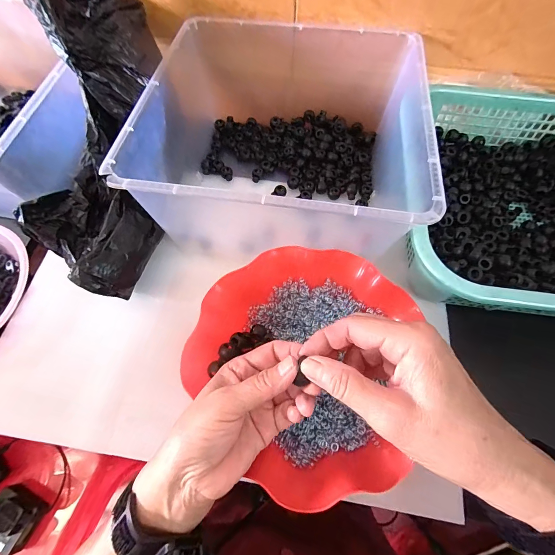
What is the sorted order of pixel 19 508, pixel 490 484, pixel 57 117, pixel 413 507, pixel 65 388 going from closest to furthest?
pixel 490 484
pixel 413 507
pixel 65 388
pixel 57 117
pixel 19 508

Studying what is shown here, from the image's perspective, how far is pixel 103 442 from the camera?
12.05 inches

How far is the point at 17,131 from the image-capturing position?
1.047ft

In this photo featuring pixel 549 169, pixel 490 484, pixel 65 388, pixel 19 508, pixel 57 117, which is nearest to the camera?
pixel 490 484

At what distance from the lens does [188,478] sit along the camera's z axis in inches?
8.02

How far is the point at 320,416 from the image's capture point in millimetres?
286

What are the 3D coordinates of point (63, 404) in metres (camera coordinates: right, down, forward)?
(-0.227, 0.135, 0.323)

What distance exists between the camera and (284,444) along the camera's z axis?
27.7 cm

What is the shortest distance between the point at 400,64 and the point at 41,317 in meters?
0.547

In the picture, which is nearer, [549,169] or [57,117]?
[57,117]

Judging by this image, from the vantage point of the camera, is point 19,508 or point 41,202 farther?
point 19,508

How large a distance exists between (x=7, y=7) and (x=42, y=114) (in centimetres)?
24.4

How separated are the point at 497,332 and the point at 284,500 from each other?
318mm

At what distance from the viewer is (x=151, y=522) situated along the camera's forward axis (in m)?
0.206

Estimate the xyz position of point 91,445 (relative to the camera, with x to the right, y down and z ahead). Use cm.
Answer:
(-18.5, 16.8, 30.3)

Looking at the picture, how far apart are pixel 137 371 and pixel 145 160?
0.232 metres

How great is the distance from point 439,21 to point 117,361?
55.2cm

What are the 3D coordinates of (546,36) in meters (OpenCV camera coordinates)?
(0.314, -0.281, 0.354)

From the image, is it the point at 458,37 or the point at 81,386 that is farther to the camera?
the point at 458,37

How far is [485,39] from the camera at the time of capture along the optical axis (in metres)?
0.368

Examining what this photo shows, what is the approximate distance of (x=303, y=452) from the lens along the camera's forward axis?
0.272 m

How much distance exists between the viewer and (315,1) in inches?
14.46

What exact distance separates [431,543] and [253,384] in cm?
58.5
